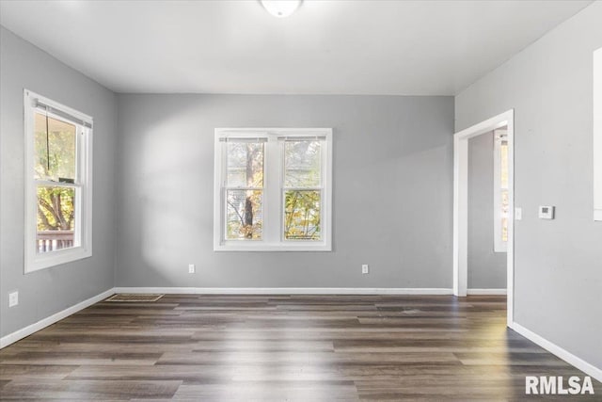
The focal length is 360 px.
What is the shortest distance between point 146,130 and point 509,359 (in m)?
4.76

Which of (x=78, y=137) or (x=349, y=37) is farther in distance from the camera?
(x=78, y=137)

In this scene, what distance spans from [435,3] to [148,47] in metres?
2.54

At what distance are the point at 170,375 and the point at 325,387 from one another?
1.10 meters

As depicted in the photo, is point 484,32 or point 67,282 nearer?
point 484,32

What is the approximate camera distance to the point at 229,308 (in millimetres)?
4191

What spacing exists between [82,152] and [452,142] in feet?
15.2

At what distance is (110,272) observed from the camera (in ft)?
15.6

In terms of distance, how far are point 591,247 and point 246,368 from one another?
2667mm

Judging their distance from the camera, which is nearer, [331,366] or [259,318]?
[331,366]

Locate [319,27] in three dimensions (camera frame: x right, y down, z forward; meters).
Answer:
(0.15, -1.42, 2.97)

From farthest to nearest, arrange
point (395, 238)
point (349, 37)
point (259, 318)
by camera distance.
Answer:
point (395, 238) > point (259, 318) > point (349, 37)

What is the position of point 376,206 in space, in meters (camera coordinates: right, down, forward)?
(1.02, 0.08, 4.86)

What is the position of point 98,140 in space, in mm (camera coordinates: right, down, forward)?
(-2487, -739, 4430)

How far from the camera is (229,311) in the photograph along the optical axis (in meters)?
4.08

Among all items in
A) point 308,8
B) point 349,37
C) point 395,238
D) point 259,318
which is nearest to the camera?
point 308,8

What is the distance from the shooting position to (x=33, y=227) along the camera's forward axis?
3.34 m

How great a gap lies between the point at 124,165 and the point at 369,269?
3564 millimetres

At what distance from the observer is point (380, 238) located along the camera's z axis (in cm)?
485

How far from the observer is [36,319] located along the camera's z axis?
11.2 feet

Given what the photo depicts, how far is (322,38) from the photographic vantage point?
3.16m

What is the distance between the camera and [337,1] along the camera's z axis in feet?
8.48

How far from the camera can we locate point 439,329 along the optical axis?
354 centimetres
